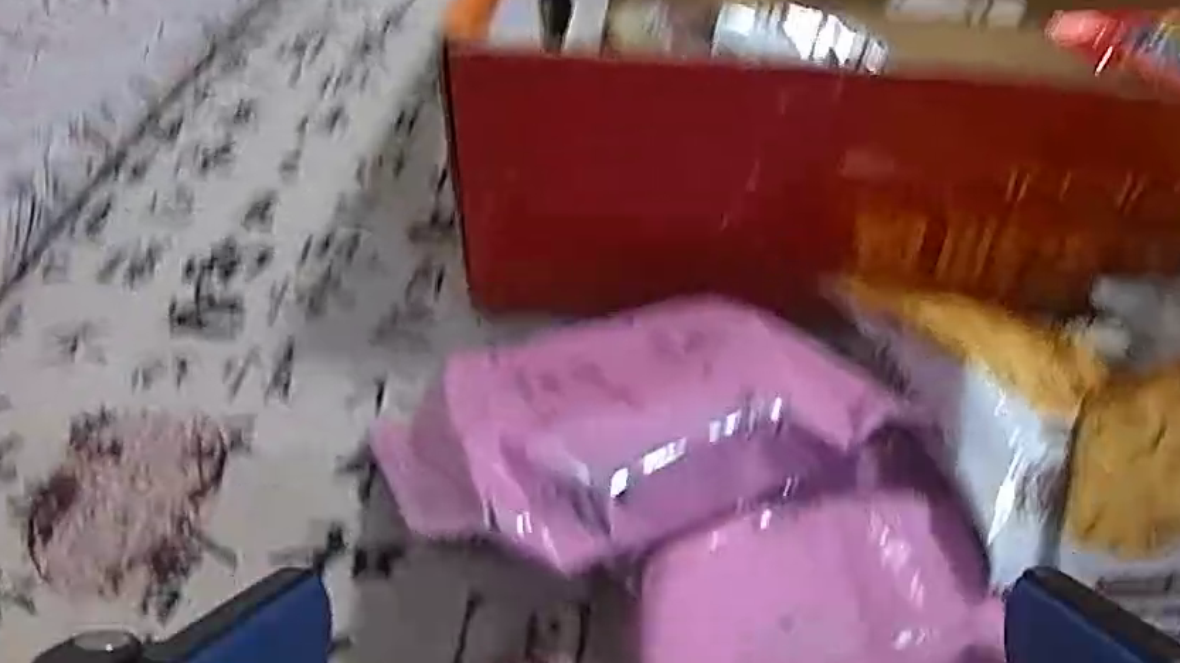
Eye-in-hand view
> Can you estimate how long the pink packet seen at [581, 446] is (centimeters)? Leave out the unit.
8.6
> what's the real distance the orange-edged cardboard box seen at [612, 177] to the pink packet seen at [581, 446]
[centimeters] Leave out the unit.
7.4
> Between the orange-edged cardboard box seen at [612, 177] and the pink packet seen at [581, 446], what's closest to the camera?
pink packet
